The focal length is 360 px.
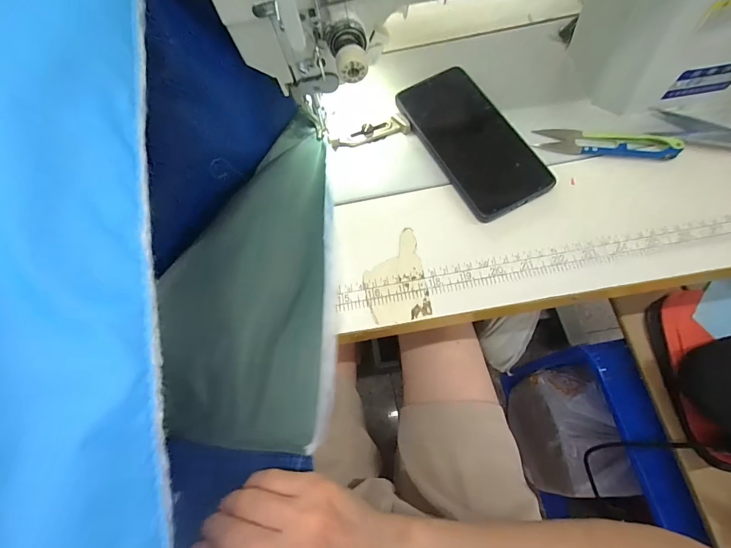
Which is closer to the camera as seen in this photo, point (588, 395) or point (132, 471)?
point (132, 471)

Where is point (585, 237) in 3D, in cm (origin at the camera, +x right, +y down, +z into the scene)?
(18.5, -3.1, 30.5)

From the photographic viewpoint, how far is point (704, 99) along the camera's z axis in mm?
327

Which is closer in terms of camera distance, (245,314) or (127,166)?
(127,166)

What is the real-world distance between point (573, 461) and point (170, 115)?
76.9 cm

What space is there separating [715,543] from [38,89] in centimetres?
71.2

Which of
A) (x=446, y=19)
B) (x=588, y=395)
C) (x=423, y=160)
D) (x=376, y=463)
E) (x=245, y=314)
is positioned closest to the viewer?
(x=245, y=314)

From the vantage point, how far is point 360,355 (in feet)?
3.010

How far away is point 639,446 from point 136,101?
0.636m

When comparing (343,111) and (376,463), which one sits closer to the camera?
(343,111)

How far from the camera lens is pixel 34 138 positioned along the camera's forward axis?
0.519 feet

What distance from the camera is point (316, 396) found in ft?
0.872

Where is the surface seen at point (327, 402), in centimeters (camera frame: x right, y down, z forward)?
(-2.8, 9.5, 26.9)

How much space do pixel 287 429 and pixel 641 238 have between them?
0.318m

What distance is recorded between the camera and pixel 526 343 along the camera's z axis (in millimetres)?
486

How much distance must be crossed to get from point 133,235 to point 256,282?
13.3 cm

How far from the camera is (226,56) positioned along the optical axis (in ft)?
0.832

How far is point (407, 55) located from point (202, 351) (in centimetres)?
36.5

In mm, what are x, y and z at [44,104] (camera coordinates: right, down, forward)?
(-141, -75, 159)

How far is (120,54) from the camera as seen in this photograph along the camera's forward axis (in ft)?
0.581

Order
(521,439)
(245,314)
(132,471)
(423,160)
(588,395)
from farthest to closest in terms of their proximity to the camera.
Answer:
(521,439) → (588,395) → (423,160) → (245,314) → (132,471)

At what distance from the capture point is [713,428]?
41.1cm

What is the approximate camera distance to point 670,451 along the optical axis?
0.444m
